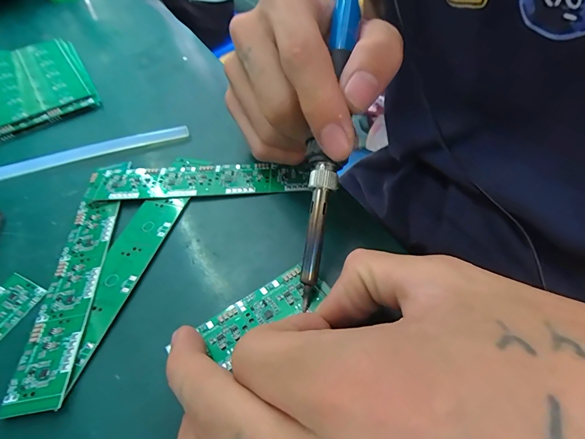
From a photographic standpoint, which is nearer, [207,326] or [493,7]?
[207,326]

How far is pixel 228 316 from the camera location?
0.518 ft

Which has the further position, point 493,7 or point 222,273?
point 493,7

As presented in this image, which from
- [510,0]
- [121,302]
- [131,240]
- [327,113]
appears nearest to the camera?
[327,113]

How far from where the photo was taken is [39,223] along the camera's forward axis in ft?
0.680

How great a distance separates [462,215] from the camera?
297 millimetres

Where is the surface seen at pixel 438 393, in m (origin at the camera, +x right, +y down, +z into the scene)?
(0.029, 0.035, 0.072)

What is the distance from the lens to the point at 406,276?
0.397 feet

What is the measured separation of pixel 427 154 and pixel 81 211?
0.262 m

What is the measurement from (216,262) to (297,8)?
12.2 centimetres

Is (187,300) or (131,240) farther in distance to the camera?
(131,240)

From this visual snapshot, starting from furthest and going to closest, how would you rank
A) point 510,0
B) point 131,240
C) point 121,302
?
1. point 510,0
2. point 131,240
3. point 121,302

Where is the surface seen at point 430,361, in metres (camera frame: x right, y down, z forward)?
(0.030, 0.030, 0.077)

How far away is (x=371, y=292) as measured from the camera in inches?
5.22

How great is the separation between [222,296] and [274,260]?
0.097 ft

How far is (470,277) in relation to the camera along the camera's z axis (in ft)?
0.360

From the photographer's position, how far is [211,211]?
20.1 centimetres

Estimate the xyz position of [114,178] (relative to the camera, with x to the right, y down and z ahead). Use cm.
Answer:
(-10.7, -2.5, 21.7)

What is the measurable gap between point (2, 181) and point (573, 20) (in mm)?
354

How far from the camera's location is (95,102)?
0.283 metres

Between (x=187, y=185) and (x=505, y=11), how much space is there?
0.220 metres

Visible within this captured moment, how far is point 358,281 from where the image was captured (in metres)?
0.135
